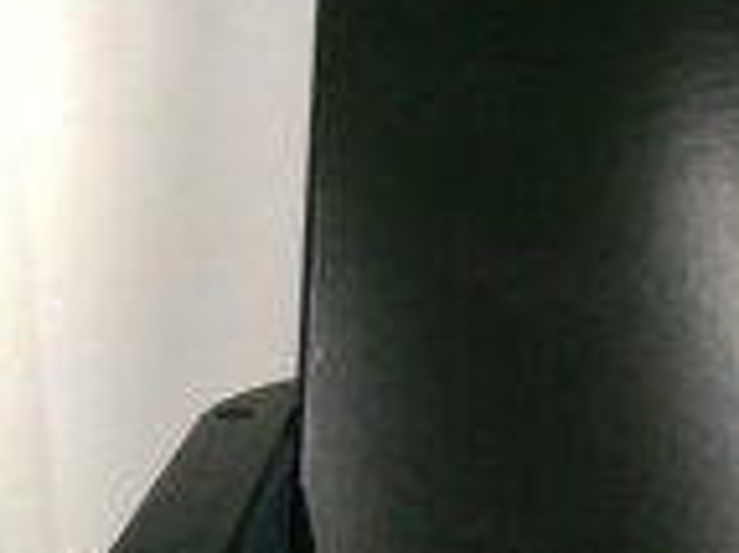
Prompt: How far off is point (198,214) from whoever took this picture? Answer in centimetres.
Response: about 19.3 cm

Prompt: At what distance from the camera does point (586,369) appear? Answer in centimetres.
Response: about 8.8 cm

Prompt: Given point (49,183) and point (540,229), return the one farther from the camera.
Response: point (49,183)

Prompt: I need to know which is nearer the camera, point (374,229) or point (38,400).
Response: point (374,229)

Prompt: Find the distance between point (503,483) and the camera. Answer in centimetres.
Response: about 8.5 cm

